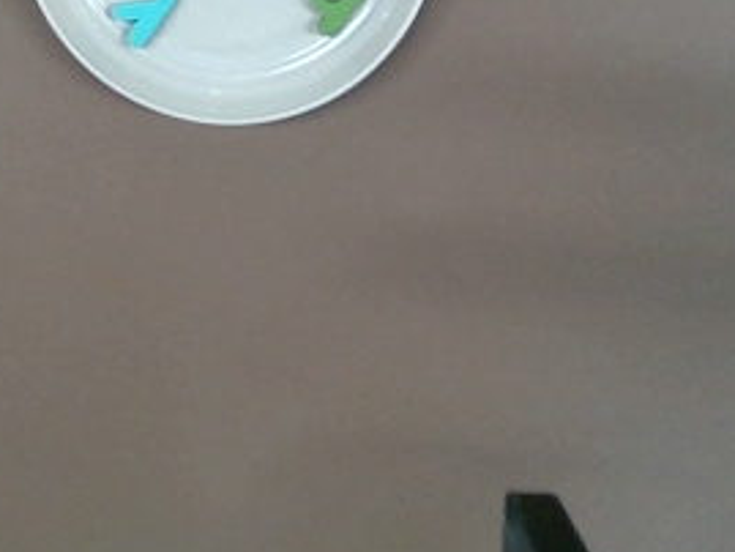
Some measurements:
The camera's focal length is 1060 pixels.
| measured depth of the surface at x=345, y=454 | 0.631 meters |
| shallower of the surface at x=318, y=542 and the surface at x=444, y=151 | The surface at x=444, y=151 |
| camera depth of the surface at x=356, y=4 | 0.508 meters |
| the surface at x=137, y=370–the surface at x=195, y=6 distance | 0.212 meters |
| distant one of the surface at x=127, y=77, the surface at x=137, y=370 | The surface at x=137, y=370 |
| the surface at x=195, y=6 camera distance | 0.509 meters |
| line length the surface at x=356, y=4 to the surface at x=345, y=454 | 0.265 meters |
